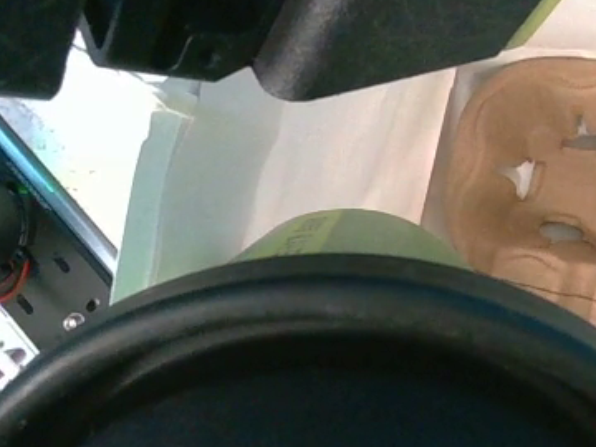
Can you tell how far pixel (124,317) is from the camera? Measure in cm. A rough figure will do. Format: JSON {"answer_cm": 6}
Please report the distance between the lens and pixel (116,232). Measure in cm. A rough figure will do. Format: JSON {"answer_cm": 42}
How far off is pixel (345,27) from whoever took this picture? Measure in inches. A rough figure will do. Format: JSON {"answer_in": 3}
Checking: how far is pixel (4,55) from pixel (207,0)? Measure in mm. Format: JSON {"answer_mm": 24}
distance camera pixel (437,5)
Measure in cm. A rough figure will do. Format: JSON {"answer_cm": 8}
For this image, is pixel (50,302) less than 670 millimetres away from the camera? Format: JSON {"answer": true}
